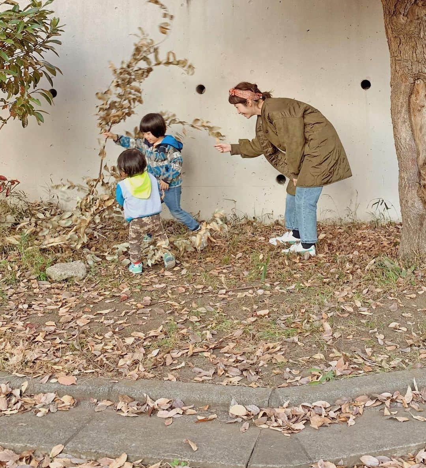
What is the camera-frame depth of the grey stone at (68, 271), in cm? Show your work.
Edge pixels: (45, 272), (86, 269)
Physical span across the line of sight ≈ 36.9 cm
Apparent span = sqrt((86 - 45)^2 + (272 - 269)^2) = 41 px
Focal length ≈ 550 px
Distance from the camera = focal length * physical span / apparent span = 550 * 36.9 / 41 = 495.0 cm
